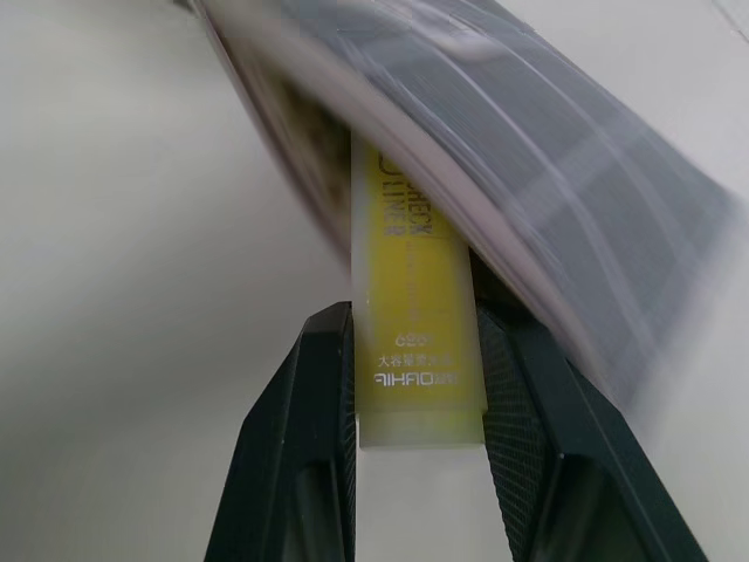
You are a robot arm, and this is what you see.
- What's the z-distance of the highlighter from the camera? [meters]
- Roughly 0.083 m
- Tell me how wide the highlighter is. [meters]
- Roughly 0.022 m
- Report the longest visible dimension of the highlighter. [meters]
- Roughly 0.049 m
